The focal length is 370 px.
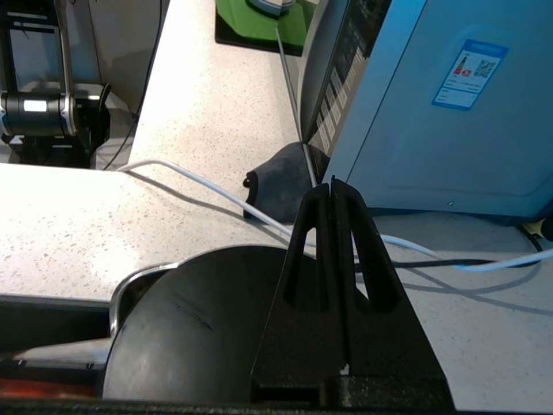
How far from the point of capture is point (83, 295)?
343 millimetres

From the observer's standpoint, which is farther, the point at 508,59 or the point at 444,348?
the point at 444,348

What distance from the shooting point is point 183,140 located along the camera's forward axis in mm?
504

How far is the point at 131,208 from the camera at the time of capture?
1.352 ft

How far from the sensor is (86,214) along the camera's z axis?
40.2cm

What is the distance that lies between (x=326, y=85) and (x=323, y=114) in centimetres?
3.4

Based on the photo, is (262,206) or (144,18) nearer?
(262,206)

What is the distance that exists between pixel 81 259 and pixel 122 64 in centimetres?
134.4

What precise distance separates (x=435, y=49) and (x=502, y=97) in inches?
4.04

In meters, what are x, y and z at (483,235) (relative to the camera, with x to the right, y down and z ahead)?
(0.293, 0.040, 0.503)

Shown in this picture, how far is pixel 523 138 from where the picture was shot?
403mm

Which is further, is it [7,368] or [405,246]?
[405,246]

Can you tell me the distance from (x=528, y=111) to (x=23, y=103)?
1.216 metres

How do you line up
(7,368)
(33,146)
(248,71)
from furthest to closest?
(33,146), (248,71), (7,368)

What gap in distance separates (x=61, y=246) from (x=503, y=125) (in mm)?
475

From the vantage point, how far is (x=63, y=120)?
1109mm

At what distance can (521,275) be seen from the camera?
0.465m

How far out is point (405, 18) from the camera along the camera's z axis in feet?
0.971

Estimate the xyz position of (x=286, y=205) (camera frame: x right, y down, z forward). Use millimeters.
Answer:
(11, -2, 433)

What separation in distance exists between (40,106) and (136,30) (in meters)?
0.508

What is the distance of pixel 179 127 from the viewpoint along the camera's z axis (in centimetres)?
52.2

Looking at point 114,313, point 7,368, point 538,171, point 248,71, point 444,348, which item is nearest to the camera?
point 114,313

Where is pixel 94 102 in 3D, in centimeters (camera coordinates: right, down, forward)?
(-69.0, -39.8, 143.3)
